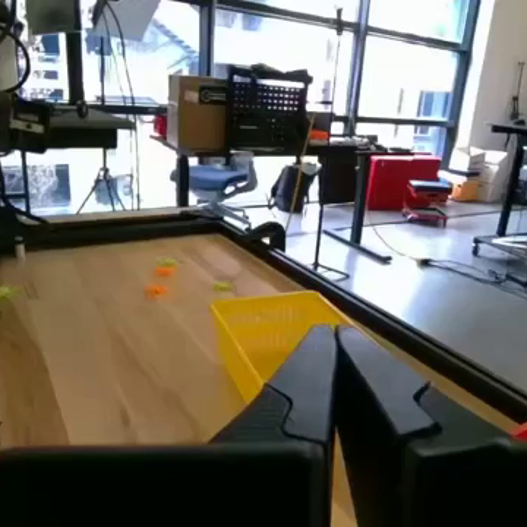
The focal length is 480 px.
The yellow basket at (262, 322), left of the hand or right of it? Format: JSON Answer: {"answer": "left"}
How far in the gripper's pointing direction does the yellow basket lie beyond the fingertips (inches)? Format: JSON Answer: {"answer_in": 12.3}
